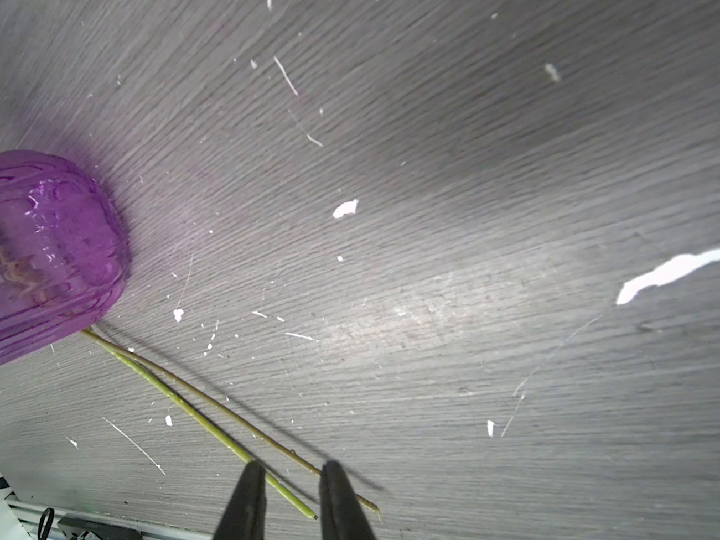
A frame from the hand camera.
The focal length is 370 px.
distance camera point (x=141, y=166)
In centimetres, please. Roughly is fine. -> Maybe 19cm.
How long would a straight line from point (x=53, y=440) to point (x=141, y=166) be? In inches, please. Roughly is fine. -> Around 15in.
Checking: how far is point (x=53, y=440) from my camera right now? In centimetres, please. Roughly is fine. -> Point (x=53, y=440) sits about 37cm away.
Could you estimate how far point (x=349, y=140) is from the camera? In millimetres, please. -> That's 152mm.
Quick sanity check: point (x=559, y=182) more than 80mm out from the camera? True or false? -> true
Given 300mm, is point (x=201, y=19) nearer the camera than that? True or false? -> true
